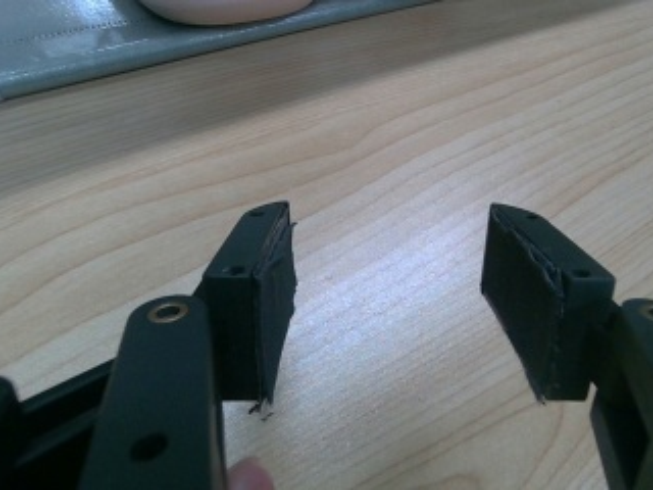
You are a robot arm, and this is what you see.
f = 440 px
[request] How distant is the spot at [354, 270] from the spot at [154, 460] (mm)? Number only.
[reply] 108
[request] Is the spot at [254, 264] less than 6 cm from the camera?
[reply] No.
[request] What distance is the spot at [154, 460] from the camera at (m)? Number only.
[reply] 0.050
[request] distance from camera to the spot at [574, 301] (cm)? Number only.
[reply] 7.2
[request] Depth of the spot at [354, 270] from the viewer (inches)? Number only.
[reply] 6.0
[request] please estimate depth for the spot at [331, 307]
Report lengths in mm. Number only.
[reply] 145
